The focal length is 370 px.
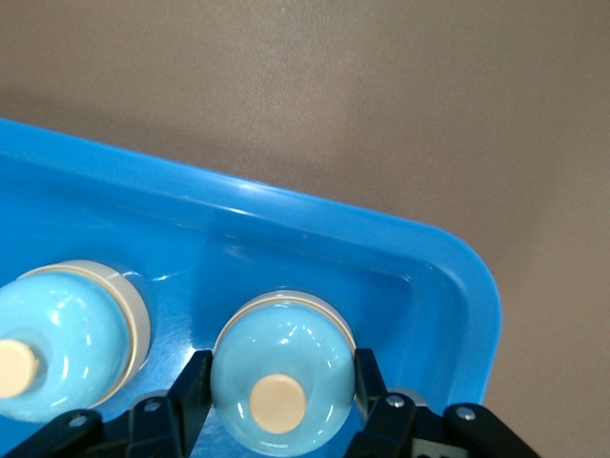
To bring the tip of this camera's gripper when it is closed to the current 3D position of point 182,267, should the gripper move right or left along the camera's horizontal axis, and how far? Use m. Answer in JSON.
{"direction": "left", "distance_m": 0.046}

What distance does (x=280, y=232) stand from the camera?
0.151 meters

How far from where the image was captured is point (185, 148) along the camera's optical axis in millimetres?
170

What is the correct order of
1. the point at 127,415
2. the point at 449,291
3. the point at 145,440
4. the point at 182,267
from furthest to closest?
the point at 182,267, the point at 449,291, the point at 127,415, the point at 145,440

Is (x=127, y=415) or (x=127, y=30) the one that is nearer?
(x=127, y=415)

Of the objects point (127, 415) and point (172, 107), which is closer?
point (127, 415)

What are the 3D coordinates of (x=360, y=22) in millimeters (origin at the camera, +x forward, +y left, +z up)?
(169, -25, 96)

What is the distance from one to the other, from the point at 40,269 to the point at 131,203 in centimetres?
4.5

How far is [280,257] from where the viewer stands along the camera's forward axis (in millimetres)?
168

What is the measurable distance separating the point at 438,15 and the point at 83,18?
0.537 feet

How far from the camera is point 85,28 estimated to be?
0.551ft

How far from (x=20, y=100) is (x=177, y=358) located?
0.140m

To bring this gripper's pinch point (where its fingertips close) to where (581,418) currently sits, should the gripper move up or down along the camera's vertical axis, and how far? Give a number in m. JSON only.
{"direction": "down", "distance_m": 0.032}

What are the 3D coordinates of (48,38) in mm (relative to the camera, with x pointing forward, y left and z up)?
(168, 119, 88)

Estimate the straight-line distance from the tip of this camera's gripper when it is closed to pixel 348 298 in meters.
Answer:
0.042

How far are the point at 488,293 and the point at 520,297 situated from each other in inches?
1.84

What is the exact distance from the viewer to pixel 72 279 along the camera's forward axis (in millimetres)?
145

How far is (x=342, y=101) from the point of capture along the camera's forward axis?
170 mm

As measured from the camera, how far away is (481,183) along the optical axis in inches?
6.81

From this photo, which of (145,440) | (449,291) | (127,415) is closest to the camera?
(145,440)

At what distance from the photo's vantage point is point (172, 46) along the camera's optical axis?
0.169 m

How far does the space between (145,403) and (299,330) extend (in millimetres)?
54

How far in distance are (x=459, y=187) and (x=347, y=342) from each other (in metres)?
0.090

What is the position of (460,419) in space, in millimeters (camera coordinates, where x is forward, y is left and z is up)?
(101, -43, -52)

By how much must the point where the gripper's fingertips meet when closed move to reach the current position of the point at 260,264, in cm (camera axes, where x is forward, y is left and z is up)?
(0.4, 1.0, 4.4)

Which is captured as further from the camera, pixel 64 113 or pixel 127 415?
pixel 64 113

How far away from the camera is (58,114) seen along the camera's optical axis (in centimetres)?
16.9
